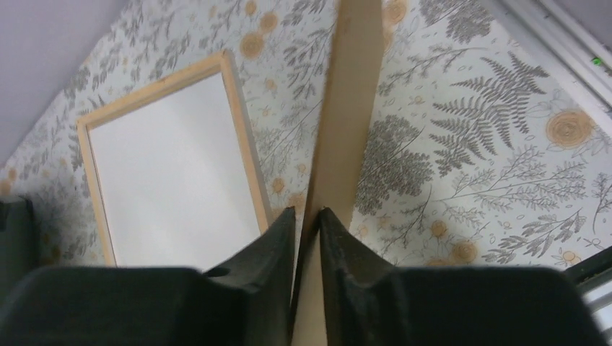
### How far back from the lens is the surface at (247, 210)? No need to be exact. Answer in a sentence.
From the lens, the surface at (247, 210) is about 0.47 metres away.

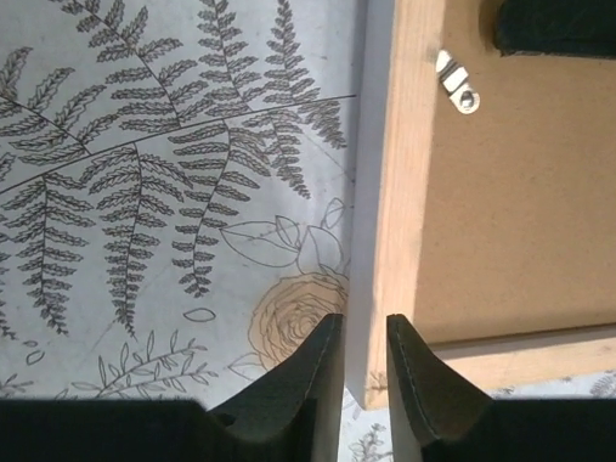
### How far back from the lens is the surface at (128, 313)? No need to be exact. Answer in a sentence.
From the lens, the surface at (128, 313) is about 0.16 metres away.

